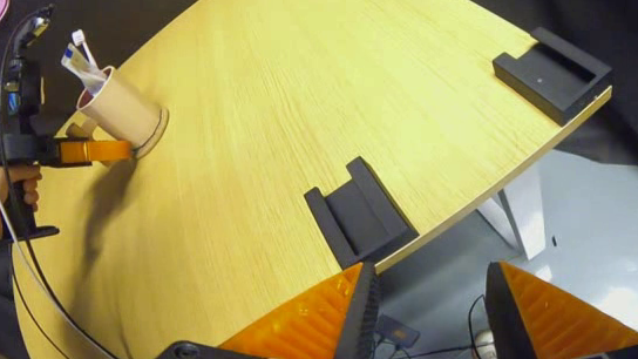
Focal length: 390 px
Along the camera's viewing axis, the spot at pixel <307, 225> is 269 millimeters out.
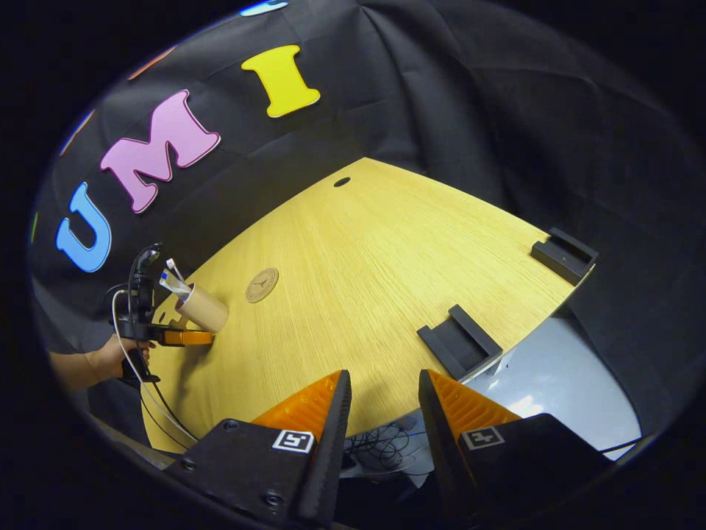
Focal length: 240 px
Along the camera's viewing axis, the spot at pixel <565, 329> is 626 millimeters out.
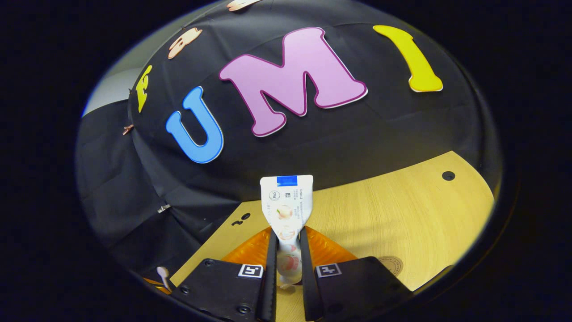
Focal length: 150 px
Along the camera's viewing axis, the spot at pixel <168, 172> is 588 millimeters out.
